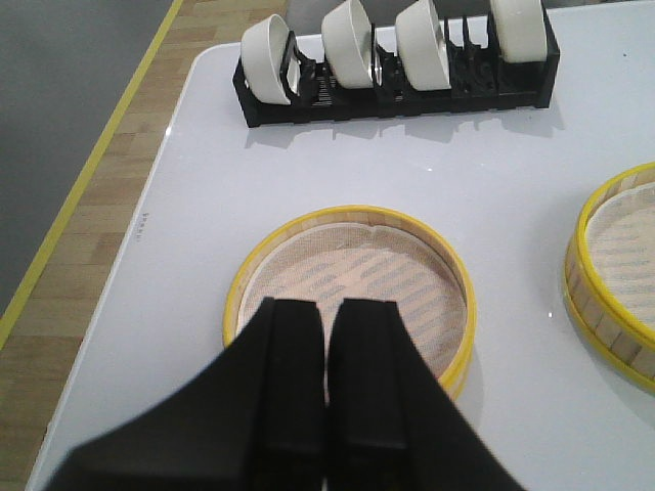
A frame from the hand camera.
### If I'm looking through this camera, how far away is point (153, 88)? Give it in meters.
2.233 meters

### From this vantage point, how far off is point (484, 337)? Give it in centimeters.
46.5 centimeters

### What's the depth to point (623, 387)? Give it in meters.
0.419 meters

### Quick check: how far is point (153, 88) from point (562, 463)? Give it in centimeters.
221.8 centimeters

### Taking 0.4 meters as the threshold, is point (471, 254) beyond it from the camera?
yes

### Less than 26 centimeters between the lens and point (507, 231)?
no

